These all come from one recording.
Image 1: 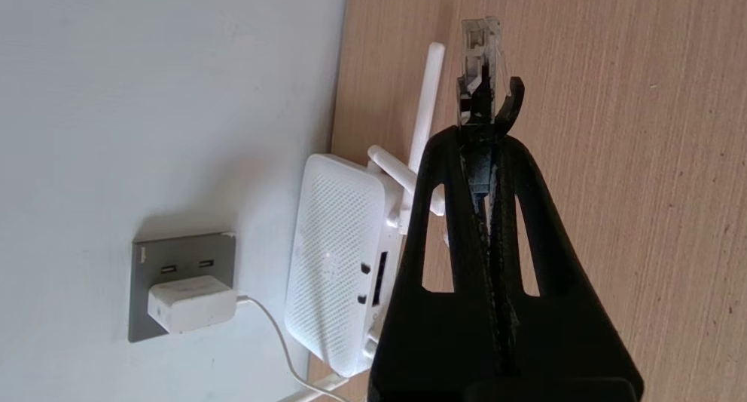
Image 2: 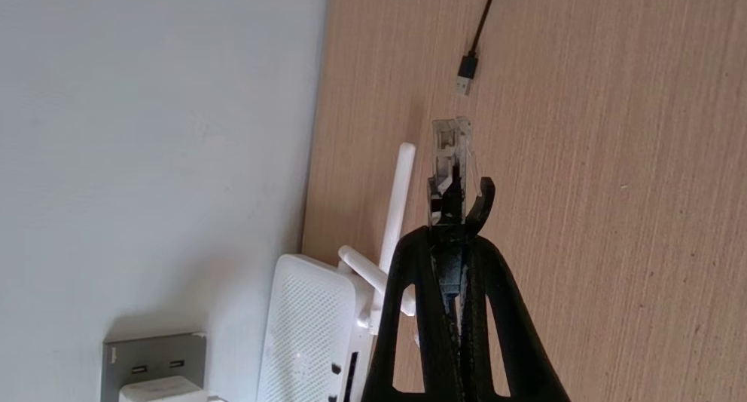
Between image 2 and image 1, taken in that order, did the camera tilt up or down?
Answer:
down
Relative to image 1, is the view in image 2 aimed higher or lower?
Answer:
higher
